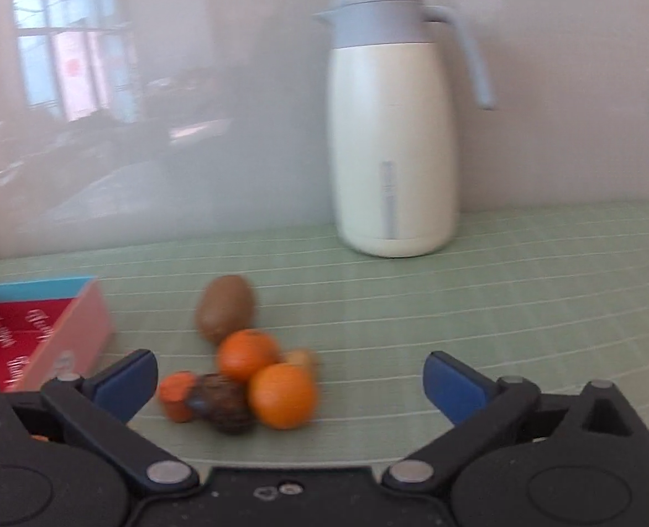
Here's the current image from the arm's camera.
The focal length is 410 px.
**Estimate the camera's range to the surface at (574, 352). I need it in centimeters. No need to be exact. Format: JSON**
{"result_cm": 25}

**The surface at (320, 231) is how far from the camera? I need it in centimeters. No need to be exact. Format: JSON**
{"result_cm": 48}

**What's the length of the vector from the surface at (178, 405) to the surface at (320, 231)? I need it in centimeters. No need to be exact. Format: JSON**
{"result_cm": 29}

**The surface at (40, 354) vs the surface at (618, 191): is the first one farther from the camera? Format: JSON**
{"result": false}

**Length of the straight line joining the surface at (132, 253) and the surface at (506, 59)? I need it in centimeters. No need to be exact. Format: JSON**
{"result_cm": 52}

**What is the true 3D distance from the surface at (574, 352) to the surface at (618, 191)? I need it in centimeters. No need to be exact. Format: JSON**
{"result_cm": 37}

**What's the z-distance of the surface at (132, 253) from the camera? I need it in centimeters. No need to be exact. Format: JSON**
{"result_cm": 48}

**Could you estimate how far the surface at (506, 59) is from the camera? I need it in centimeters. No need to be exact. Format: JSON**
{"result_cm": 42}

